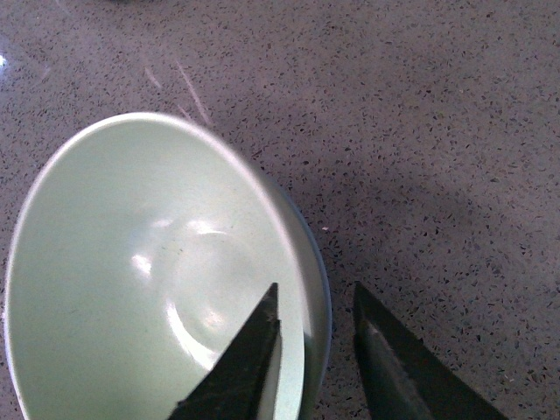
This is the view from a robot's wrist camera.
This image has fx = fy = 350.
Tell me whether pixel (x=443, y=381) is closer to the camera than pixel (x=297, y=22).
a) Yes b) No
a
Camera distance of pixel (x=99, y=328)?
a) 0.083 meters b) 0.059 meters c) 0.118 meters d) 0.167 meters
d
Let me know whether pixel (x=429, y=106) is farther from the camera than 0.09 meters.
a) No b) Yes
b
